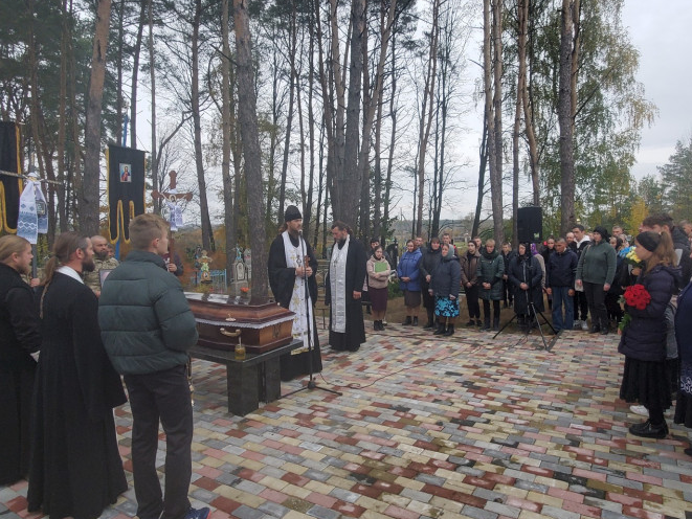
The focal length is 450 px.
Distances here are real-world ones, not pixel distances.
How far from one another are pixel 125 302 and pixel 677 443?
4.31 metres

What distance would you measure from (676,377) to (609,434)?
109 centimetres

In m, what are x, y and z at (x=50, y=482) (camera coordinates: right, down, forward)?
(-1.77, 1.34, 2.90)

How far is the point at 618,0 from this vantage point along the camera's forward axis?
15.7 metres

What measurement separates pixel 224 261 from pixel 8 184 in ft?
39.4

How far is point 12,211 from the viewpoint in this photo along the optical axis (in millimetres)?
7093

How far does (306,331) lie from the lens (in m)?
5.44

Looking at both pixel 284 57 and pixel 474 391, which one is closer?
pixel 474 391

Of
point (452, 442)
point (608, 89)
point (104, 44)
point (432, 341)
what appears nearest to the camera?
point (452, 442)

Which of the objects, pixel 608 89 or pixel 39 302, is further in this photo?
pixel 608 89

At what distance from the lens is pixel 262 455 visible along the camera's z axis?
3657 mm

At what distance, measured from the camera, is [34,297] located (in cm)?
318

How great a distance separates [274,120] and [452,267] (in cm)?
1812

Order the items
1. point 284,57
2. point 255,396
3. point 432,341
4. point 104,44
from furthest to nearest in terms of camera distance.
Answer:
point 284,57, point 104,44, point 432,341, point 255,396

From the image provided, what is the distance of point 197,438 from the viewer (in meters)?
4.02

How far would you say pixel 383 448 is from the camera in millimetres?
3708

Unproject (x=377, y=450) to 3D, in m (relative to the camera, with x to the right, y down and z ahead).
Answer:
(0.27, 1.52, 3.67)

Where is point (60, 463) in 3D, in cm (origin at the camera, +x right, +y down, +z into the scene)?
(-173, 124, 293)

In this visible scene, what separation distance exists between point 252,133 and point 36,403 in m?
3.73

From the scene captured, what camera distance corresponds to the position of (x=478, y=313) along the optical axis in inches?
338

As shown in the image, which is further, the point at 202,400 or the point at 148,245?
the point at 202,400

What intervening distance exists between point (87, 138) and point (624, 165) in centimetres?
1801

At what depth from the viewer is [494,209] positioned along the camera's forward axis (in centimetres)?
1091
